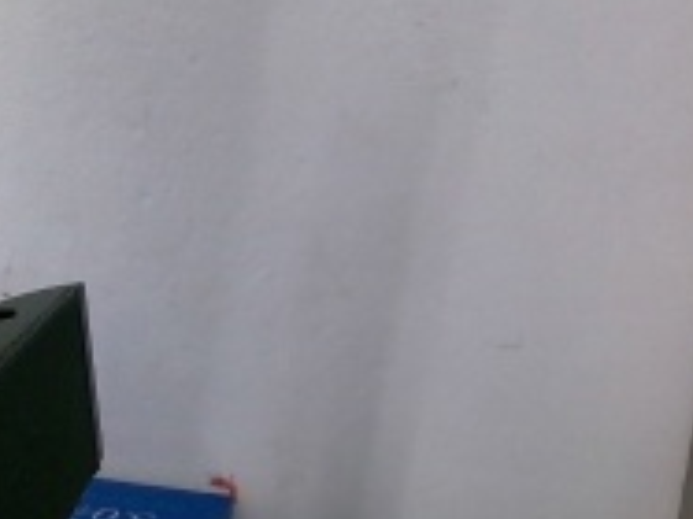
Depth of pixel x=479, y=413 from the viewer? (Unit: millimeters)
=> approx. 247mm
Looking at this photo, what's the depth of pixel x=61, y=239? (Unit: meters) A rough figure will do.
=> approx. 0.25m
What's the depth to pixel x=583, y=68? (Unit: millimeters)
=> approx. 240mm
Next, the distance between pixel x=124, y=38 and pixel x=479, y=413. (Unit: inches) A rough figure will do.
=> approx. 6in
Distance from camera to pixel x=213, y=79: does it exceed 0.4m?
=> no
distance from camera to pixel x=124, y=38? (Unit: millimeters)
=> approx. 243mm
